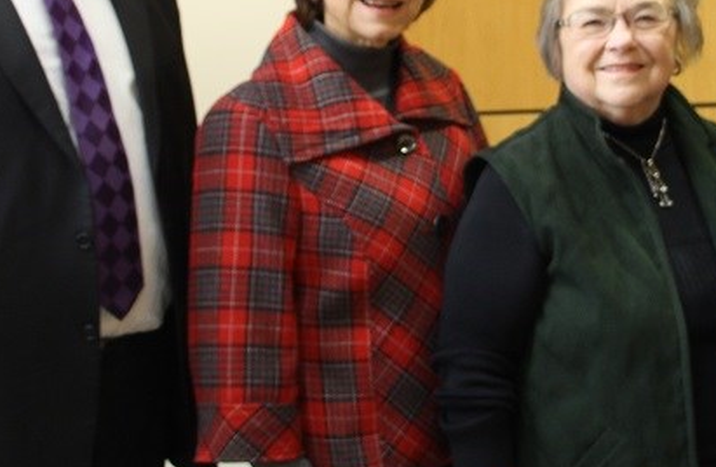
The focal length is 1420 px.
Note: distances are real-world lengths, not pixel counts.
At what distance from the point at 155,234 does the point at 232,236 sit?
0.65ft

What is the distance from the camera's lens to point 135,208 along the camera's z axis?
6.74ft

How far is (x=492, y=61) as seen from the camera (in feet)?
11.7

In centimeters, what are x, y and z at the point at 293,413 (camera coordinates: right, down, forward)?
(-8, 24, 195)

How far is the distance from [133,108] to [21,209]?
237 millimetres

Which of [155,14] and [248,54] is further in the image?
[248,54]

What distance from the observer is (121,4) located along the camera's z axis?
2.12 meters

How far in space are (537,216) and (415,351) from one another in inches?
11.4

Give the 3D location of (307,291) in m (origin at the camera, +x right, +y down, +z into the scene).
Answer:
(-0.07, 0.08, 1.97)

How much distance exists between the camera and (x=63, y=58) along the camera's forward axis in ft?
6.59

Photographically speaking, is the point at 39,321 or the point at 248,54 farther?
the point at 248,54

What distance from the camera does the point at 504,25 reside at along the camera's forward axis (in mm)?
3547

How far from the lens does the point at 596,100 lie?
191 centimetres

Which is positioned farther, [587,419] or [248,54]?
[248,54]

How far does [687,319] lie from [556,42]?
44cm

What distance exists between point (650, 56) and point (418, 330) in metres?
0.49

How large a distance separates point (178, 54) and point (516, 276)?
0.70 m

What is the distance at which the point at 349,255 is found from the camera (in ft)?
6.41

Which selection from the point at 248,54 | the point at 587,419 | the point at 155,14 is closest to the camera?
the point at 587,419

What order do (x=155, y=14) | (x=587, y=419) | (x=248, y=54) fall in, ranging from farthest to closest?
1. (x=248, y=54)
2. (x=155, y=14)
3. (x=587, y=419)

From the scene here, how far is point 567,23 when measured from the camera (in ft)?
6.32

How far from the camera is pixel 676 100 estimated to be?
198cm

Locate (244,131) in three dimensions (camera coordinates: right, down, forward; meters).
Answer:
(-0.15, -0.14, 1.97)
